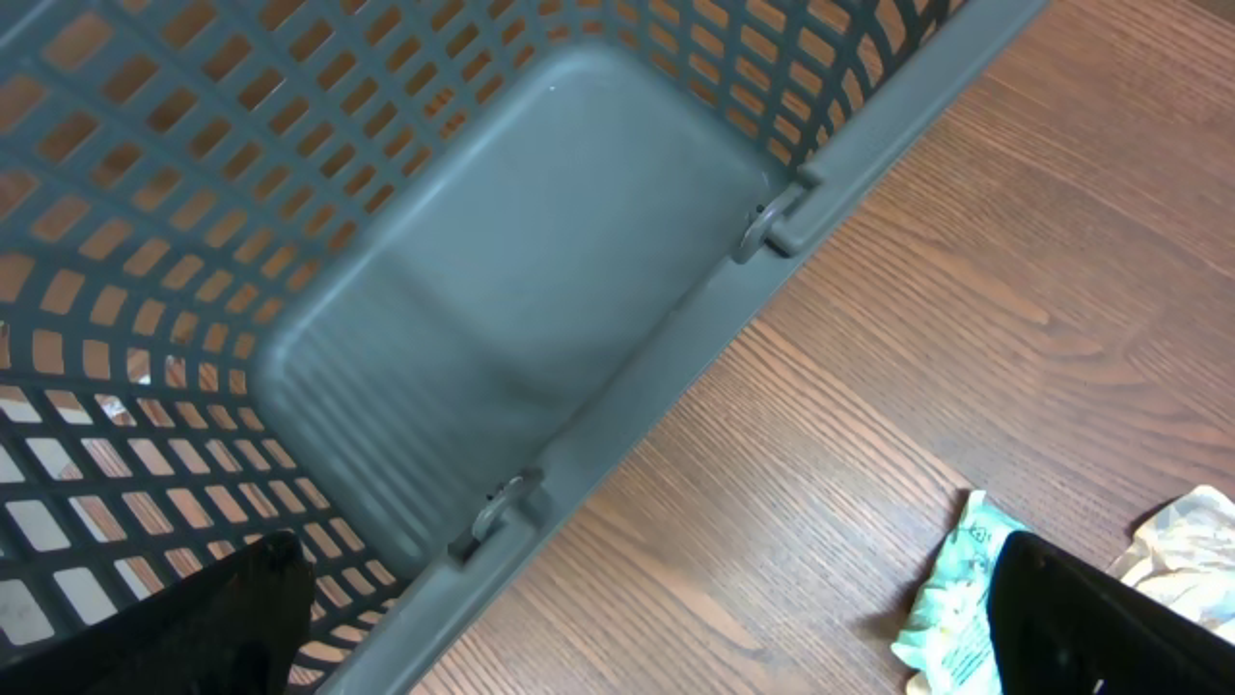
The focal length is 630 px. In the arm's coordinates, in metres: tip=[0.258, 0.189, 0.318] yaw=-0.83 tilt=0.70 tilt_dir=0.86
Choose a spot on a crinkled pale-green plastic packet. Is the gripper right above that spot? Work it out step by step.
Crinkled pale-green plastic packet: at (940, 645)
Spot straight below the gripper: (669, 519)
Error right in the image ~ 0.150 m
Error up in the image ~ -0.065 m
Image right, in the arm's axes = (cos(yaw), sin(yaw)) = (cos(-0.83), sin(-0.83)) = (0.675, -0.738)
Image up, in the arm's axes = (-sin(yaw), cos(yaw)) = (0.738, 0.675)
Move = error right * image right + error up * image up = 0.150 * (0.675, -0.738) + (-0.065) * (0.738, 0.675) = (0.053, -0.155) m
Goal = tip + move = (0.258, 0.189) + (0.053, -0.155) = (0.311, 0.034) m
Distance to move = sqrt(0.053**2 + (-0.155)**2) = 0.164 m
Lined up (within 0.02 m)? 0.164 >= 0.02, so no
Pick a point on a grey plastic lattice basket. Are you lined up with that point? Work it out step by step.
Grey plastic lattice basket: at (406, 228)
Spot straight below the gripper: (669, 519)
Error right in the image ~ -0.186 m
Error up in the image ~ 0.200 m
Image right, in the arm's axes = (cos(yaw), sin(yaw)) = (cos(-0.83), sin(-0.83)) = (0.675, -0.738)
Image up, in the arm's axes = (-sin(yaw), cos(yaw)) = (0.738, 0.675)
Move = error right * image right + error up * image up = -0.186 * (0.675, -0.738) + 0.200 * (0.738, 0.675) = (0.022, 0.272) m
Goal = tip + move = (0.258, 0.189) + (0.022, 0.272) = (0.280, 0.461) m
Distance to move = sqrt(0.022**2 + 0.272**2) = 0.273 m
Lined up (within 0.02 m)? 0.273 >= 0.02, so no
